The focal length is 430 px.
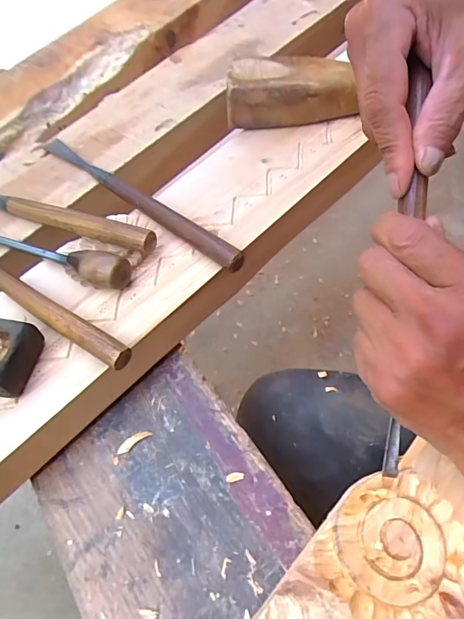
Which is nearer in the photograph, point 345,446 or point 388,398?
point 388,398

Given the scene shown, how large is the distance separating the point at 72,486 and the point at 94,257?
0.168 metres

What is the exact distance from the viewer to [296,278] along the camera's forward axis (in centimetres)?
107.8

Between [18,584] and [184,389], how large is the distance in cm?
67.9

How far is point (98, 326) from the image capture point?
313 millimetres

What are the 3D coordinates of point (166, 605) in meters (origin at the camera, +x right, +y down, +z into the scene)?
(-0.041, 0.184, 0.266)

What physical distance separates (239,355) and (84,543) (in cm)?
68.9

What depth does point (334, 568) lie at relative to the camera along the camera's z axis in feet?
0.748

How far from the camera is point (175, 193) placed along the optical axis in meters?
0.378

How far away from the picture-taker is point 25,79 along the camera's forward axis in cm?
52.6

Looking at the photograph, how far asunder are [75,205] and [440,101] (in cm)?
30.7

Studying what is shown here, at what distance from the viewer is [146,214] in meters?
0.370

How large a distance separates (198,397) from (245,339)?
658 millimetres

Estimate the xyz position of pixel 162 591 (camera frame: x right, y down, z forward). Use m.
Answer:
(-0.044, 0.178, 0.270)

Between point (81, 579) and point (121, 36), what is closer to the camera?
point (81, 579)

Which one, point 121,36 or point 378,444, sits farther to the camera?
point 121,36

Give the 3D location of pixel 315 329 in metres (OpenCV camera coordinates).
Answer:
(0.194, 0.046, 0.997)

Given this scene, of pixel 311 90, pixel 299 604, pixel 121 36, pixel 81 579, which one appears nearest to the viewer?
pixel 299 604

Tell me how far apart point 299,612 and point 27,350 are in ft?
0.743

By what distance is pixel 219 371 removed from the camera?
95.7 centimetres

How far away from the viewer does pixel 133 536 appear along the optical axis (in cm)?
28.8

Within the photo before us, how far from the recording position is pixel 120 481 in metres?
0.308

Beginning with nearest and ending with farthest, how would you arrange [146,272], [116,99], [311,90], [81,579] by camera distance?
[81,579]
[146,272]
[311,90]
[116,99]
